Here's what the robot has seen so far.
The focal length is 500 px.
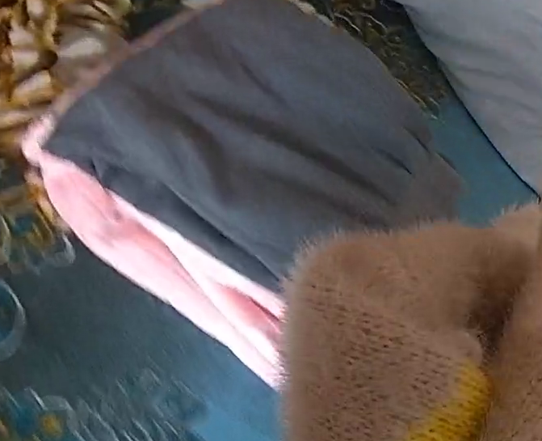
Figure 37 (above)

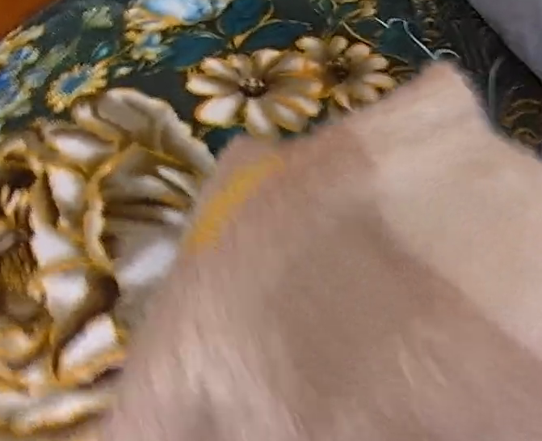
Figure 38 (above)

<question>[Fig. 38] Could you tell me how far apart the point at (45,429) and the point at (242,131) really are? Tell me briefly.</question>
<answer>I get 214 millimetres.</answer>
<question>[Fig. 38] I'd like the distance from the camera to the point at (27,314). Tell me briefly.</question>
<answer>251 millimetres from the camera.</answer>
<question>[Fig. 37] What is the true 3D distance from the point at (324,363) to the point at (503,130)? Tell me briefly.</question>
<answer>Around 550 millimetres.</answer>
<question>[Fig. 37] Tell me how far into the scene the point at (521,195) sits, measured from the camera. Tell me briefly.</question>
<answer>Looks like 569 millimetres.</answer>
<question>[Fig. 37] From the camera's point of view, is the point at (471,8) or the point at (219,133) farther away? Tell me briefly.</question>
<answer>Probably the point at (471,8).</answer>
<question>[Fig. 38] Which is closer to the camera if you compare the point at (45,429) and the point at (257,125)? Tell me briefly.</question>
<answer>That's the point at (45,429).</answer>
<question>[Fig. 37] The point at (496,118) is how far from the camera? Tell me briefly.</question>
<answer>Around 561 millimetres.</answer>
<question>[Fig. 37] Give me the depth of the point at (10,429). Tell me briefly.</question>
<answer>Its depth is about 297 millimetres.</answer>
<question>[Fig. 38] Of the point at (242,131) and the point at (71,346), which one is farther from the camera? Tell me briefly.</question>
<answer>I'd go with the point at (242,131).</answer>
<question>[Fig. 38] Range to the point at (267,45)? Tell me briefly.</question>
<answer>Its depth is about 363 millimetres.</answer>
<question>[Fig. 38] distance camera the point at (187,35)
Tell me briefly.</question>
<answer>362 millimetres.</answer>
